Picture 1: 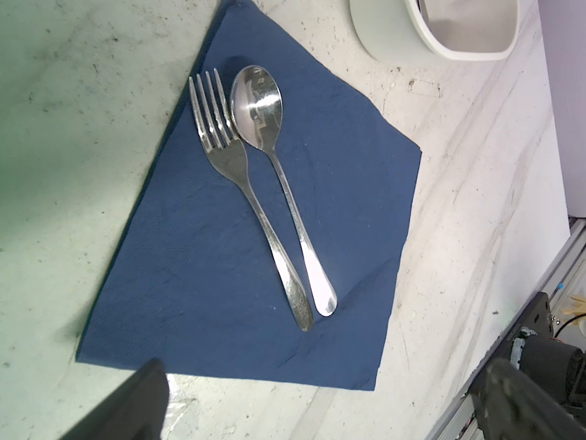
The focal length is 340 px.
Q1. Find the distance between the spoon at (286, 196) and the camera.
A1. 227 millimeters.

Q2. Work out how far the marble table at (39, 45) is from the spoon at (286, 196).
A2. Around 140 millimeters.

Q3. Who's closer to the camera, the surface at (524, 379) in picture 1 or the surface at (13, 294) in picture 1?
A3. Pretty sure it's the surface at (524, 379) in picture 1.

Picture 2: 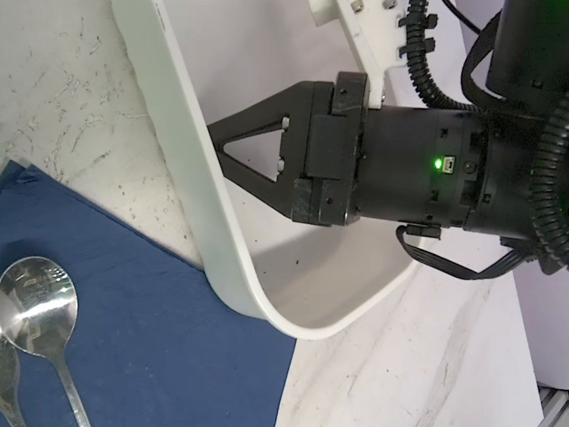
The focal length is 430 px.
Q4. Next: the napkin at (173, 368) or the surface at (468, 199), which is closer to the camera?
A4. That's the surface at (468, 199).

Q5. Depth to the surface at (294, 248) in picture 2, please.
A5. It's 316 millimeters away.

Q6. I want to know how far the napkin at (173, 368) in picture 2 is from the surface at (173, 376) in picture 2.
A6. Somewhere around 4 millimeters.

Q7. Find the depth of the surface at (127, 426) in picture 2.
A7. It's roughly 222 millimeters from the lens.

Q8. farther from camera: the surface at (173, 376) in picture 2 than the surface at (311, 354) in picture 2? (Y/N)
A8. N

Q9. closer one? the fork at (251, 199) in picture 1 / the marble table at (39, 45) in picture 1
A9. It looks like the marble table is nearer.

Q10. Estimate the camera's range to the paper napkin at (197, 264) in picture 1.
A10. Estimated at 201 millimeters.

